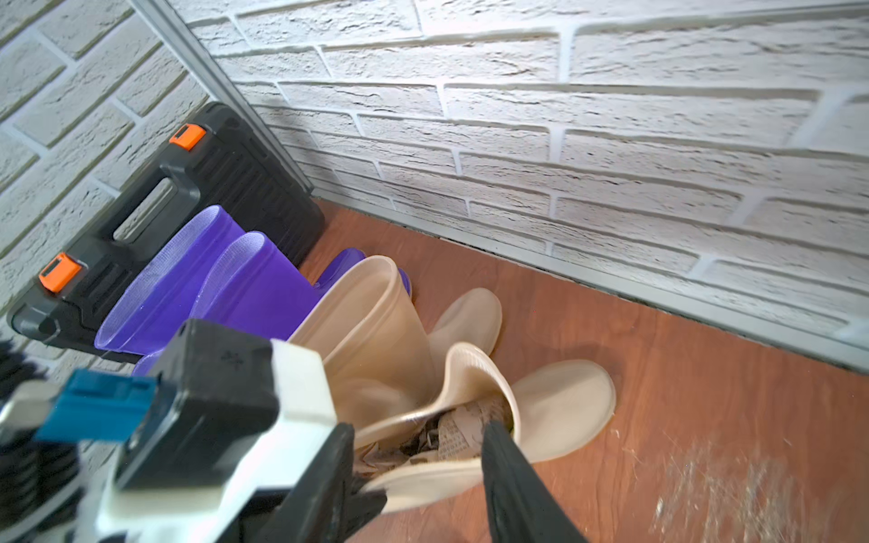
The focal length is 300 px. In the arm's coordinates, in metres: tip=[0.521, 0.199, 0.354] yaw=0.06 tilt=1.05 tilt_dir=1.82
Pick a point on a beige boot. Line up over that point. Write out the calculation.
Beige boot: pixel (562, 400)
Going straight down, the gripper lands at: (509, 462)
Gap right in the picture: about 0.070 m
Gap up in the picture: about 0.057 m
Picture right, in the arm's axes = (cos(yaw), sin(yaw)) = (cos(0.06), sin(0.06)) = (0.998, 0.060)
Picture up, in the arm's axes = (-sin(yaw), cos(yaw)) = (-0.060, 0.998)
Move = gap right * picture right + gap up * picture up = 0.070 * (0.998, 0.060) + 0.057 * (-0.060, 0.998) = (0.066, 0.061) m
Target = tip + move = (0.521, 0.199) + (0.066, 0.061) = (0.587, 0.260) m
Distance to move = sqrt(0.066^2 + 0.061^2) = 0.090 m
Lined up before the move (within 0.02 m)? 0.090 >= 0.02, so no
